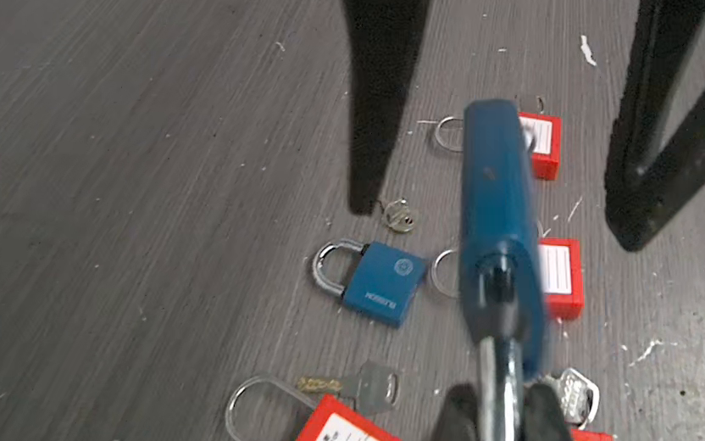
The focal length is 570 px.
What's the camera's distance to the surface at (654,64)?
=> 0.112 metres, roughly.
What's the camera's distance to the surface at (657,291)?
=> 0.324 metres, roughly.
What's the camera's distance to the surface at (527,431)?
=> 0.084 metres, roughly.
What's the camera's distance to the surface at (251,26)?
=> 0.477 metres, roughly.
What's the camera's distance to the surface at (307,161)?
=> 0.402 metres, roughly.
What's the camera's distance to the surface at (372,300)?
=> 0.333 metres, roughly.
